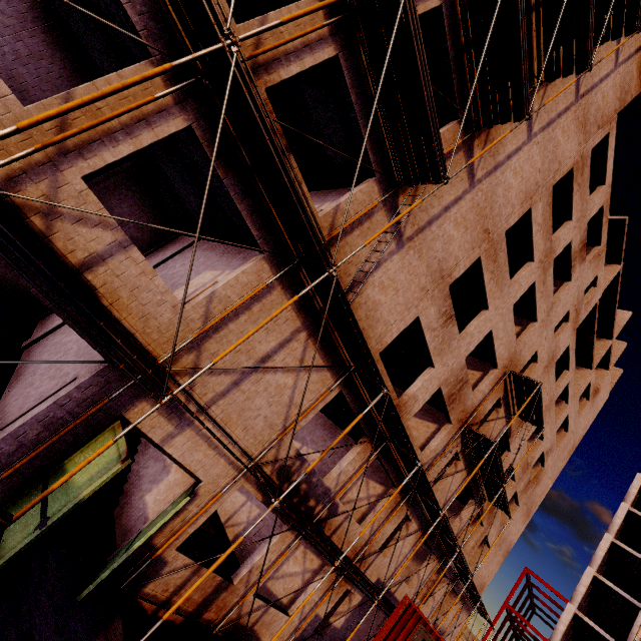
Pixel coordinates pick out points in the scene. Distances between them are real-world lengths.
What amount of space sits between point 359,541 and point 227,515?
7534 millimetres

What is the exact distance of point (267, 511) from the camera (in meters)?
7.55

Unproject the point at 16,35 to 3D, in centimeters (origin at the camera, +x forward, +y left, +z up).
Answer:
(984, 934, 875)

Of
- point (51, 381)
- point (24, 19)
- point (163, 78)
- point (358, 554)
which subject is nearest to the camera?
point (163, 78)

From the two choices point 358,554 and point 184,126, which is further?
point 358,554

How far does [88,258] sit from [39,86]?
367 inches

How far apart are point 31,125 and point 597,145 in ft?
81.3

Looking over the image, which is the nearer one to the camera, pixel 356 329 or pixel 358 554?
pixel 356 329

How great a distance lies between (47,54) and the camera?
33.8 feet

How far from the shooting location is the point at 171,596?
873cm

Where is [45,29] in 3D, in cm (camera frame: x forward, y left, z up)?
(1015, 871, 921)

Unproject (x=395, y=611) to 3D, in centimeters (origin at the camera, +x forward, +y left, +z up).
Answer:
(1241, -289, -1126)

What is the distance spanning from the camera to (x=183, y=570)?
344 inches

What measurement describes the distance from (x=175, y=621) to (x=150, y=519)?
3.20m

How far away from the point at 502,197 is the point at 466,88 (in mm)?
4486

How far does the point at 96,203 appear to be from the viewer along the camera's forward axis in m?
5.68

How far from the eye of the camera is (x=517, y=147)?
12492 mm

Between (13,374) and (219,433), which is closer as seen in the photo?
(219,433)

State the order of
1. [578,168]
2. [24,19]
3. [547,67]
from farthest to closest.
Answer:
[578,168]
[547,67]
[24,19]

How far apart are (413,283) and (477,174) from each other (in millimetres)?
4685

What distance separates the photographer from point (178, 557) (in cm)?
854

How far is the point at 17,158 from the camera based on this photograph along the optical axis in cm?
482

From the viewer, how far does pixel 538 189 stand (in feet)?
46.7
